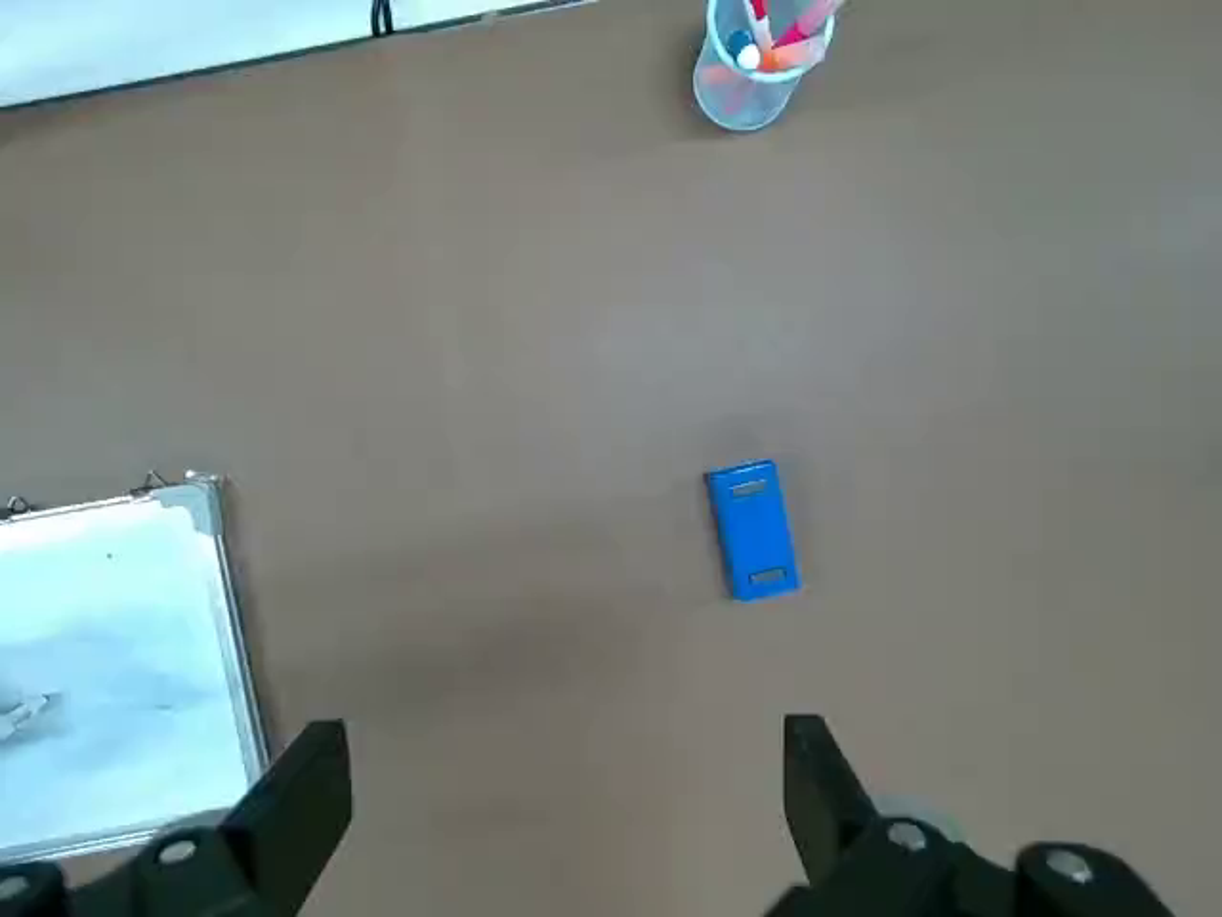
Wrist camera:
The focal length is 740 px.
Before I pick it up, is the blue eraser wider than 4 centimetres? yes
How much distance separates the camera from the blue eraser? Close to 59.8 centimetres.
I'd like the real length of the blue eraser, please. 11.1 centimetres.
